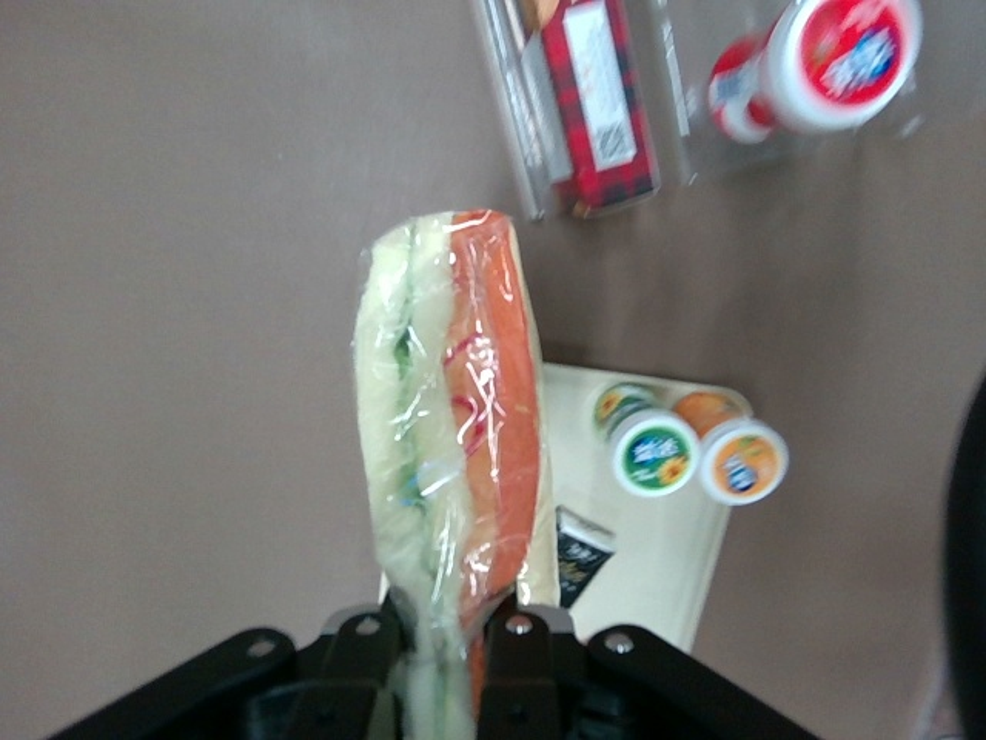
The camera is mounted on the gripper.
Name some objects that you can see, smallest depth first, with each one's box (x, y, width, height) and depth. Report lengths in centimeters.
- red plaid box: [541, 0, 117, 216], 28.2 cm
- clear plastic container: [475, 0, 511, 217], 30.0 cm
- black packet: [556, 506, 59, 103], 45.1 cm
- white tray: [544, 364, 206, 287], 49.3 cm

